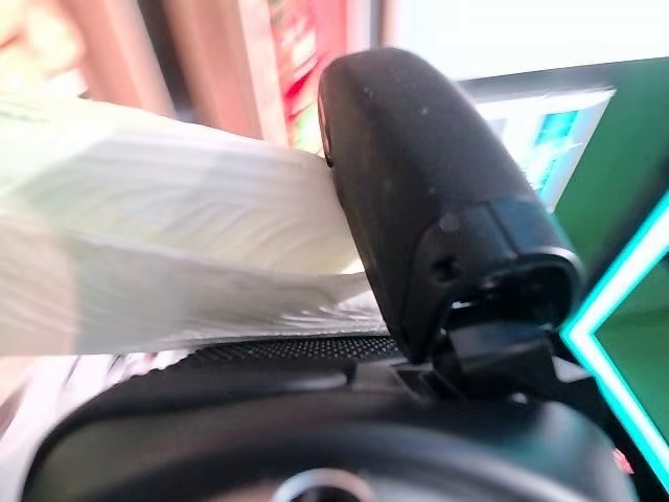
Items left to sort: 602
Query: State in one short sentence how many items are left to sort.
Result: There are 602 items left to sort.
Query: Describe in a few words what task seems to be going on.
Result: Gripping a pale, ribbed, leafy-looking item
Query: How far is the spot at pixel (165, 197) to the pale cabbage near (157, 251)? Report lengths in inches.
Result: 0.7 in.
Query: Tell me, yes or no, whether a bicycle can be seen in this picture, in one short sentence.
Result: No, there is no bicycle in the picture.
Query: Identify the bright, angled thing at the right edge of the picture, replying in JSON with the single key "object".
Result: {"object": "glowing cyan strip"}
